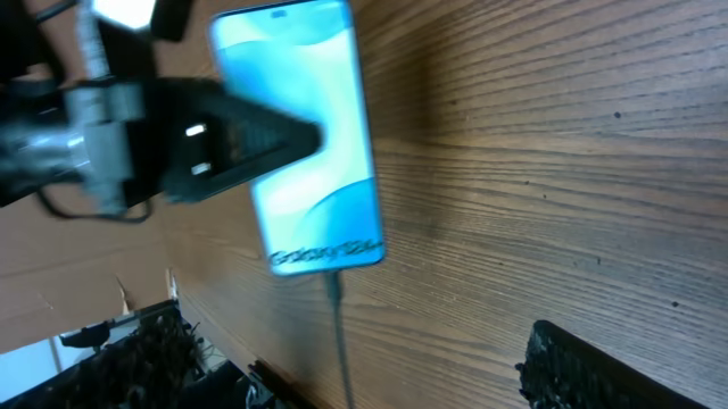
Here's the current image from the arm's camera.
**Lateral offset direction of the phone relative to the TCP: left or right?
a: right b: left**
b

**tcp to the phone along the approach axis, how far
a: 78 mm b: 145 mm c: 510 mm d: 272 mm**
b

**Which way in the onboard image, up or down, gets the tool pointing at the phone?
a: down b: up**
b

